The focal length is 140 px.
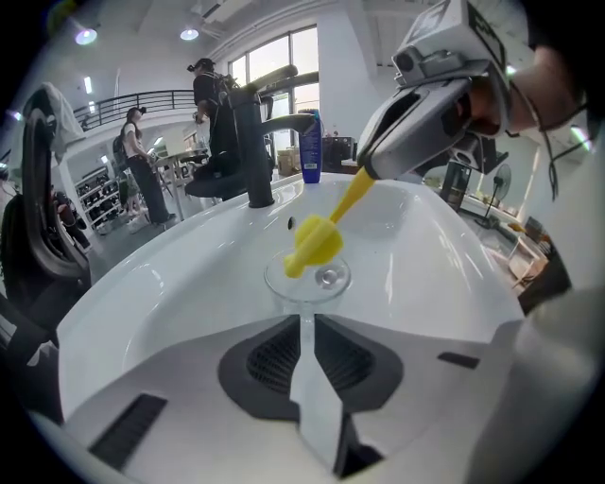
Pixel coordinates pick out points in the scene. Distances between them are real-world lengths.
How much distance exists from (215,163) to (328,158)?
6.107ft

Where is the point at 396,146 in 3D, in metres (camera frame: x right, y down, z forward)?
(0.058, -0.061, 0.071)

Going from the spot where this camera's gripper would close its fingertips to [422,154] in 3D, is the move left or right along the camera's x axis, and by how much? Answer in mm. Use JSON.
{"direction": "right", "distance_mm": 70}

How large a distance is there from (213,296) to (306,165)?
348 millimetres

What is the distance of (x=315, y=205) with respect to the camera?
0.292 m

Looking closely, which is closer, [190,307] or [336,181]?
[190,307]

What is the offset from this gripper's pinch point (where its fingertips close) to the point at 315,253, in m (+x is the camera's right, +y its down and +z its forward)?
(0.001, -0.044, 0.007)

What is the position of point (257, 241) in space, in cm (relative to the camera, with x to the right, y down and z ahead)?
(-5.9, -0.1, 17.2)

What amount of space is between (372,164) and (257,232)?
0.479ft

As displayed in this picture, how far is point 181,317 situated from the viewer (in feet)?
0.286

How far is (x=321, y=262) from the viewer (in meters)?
0.123

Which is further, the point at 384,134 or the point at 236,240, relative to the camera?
the point at 236,240

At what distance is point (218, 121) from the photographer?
0.849 m

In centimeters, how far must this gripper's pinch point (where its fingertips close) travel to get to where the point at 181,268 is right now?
13.2

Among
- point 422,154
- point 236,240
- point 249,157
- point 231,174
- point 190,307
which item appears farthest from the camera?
point 231,174

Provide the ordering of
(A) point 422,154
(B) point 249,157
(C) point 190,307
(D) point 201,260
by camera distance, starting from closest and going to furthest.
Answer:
(A) point 422,154 < (C) point 190,307 < (D) point 201,260 < (B) point 249,157

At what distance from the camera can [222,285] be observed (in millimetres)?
125

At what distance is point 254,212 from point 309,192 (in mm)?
145

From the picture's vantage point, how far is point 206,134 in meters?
3.633

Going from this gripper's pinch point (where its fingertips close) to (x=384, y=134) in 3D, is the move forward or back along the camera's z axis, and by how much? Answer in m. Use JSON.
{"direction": "back", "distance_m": 0.031}

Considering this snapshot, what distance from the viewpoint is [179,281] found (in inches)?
3.99

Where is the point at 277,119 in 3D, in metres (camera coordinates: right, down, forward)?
(-0.036, -0.163, 0.152)

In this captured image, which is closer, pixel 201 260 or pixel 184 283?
pixel 184 283

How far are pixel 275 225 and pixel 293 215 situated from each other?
0.049 meters

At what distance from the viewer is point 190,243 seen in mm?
143

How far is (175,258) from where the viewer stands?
4.78 inches
